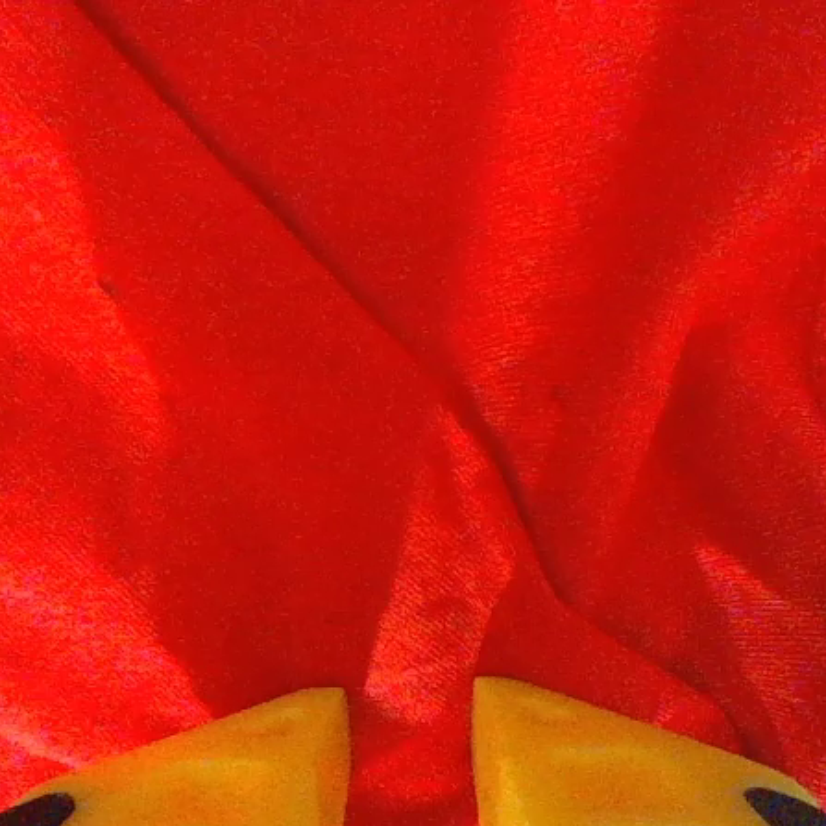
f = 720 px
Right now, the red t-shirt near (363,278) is 56 mm from the gripper tips.
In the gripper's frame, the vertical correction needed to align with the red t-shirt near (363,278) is 54 mm up.
